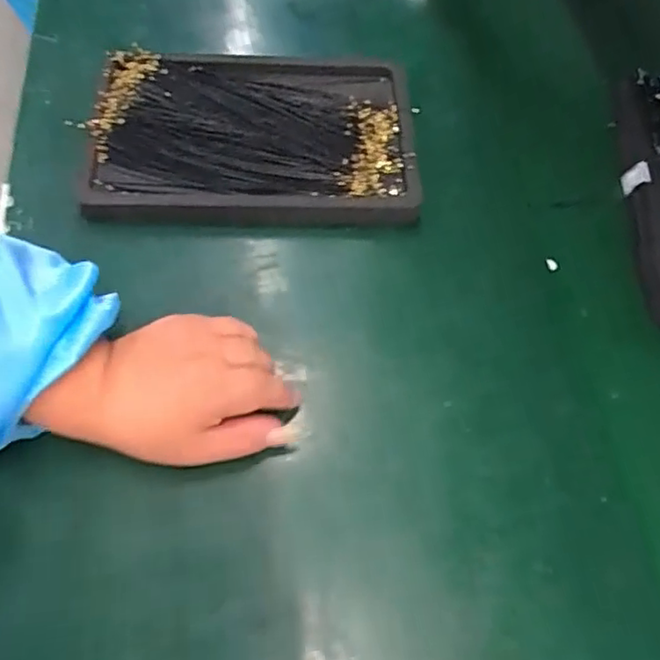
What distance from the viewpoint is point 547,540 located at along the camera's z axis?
1.202 feet

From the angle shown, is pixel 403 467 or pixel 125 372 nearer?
pixel 125 372

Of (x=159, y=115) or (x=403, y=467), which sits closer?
(x=403, y=467)

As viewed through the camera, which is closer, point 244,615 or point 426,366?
point 244,615

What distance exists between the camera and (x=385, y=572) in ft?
1.16

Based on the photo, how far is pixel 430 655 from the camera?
340mm

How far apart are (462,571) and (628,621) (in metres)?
0.09

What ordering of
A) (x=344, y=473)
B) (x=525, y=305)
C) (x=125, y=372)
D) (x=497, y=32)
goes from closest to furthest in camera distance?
(x=125, y=372) → (x=344, y=473) → (x=525, y=305) → (x=497, y=32)

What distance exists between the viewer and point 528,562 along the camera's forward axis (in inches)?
14.19

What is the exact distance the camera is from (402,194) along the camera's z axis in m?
0.44

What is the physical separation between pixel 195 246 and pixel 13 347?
0.574ft

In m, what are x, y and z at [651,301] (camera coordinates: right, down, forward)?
(0.226, -0.021, 0.434)

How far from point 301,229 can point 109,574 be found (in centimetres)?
25.0

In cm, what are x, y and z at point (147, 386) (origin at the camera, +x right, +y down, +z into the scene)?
(-9.9, 2.9, 33.4)

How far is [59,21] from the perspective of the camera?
51.5cm

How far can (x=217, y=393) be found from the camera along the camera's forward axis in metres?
0.34

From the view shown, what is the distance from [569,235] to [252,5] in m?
0.36

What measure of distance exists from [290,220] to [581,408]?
233mm

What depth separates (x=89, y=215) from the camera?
431 millimetres

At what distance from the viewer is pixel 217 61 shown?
0.49 m

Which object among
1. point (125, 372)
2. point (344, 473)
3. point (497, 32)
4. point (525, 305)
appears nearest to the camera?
point (125, 372)

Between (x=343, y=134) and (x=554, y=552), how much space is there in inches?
12.27

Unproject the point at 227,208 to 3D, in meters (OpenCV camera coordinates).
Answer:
(-0.074, -0.088, 0.430)
